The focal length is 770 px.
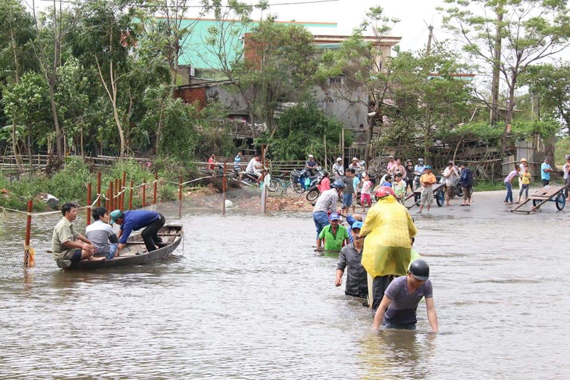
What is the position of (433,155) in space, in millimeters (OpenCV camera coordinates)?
(7141, -1674, 36938)

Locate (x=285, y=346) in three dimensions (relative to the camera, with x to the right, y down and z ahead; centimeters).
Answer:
(0, 170, 834)

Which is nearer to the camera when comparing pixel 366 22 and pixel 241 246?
pixel 241 246

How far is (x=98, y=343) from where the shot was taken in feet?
27.3

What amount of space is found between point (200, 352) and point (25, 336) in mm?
2167

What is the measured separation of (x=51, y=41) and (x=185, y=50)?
13.4 metres

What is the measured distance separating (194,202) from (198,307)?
18.2m

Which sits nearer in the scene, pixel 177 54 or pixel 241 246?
pixel 241 246

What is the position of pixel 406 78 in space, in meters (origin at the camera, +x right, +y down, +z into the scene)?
(5.52, -5.09, 34.84)

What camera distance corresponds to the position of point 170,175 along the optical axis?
1197 inches

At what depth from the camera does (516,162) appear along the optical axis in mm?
35031

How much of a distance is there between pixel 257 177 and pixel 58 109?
338 inches

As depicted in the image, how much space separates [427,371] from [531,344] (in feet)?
5.98

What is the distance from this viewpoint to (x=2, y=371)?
718 centimetres

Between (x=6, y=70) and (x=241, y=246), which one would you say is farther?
(x=6, y=70)

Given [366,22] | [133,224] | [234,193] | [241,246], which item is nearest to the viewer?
[133,224]

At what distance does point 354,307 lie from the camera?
34.0ft

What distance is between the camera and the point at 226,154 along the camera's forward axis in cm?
3903

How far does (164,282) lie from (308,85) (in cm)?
2701

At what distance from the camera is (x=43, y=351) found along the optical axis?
7.98m

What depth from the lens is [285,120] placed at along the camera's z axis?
127ft

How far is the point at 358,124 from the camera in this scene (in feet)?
134

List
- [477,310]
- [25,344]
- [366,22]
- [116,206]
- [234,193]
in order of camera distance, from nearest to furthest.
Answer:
1. [25,344]
2. [477,310]
3. [116,206]
4. [234,193]
5. [366,22]
